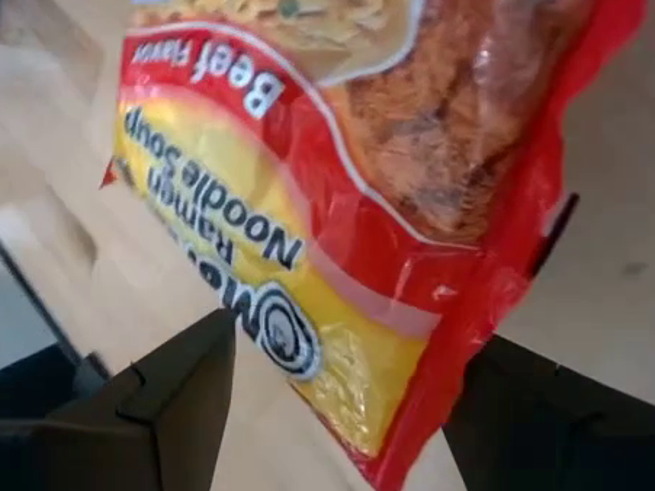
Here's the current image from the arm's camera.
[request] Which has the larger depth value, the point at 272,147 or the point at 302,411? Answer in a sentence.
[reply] Out of the point at 272,147 and the point at 302,411, the one further from the camera is the point at 302,411.
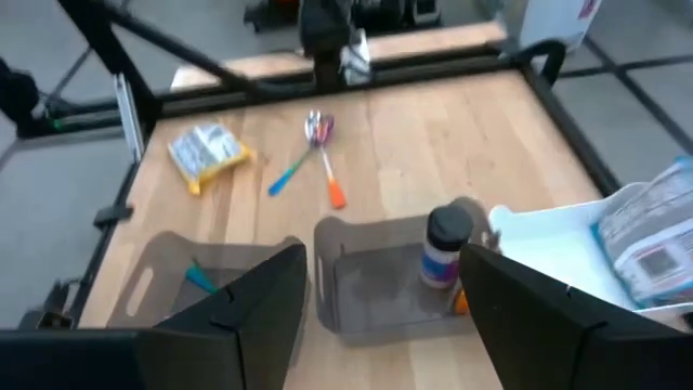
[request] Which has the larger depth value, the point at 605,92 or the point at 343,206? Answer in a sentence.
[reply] Out of the point at 605,92 and the point at 343,206, the one further from the camera is the point at 605,92.
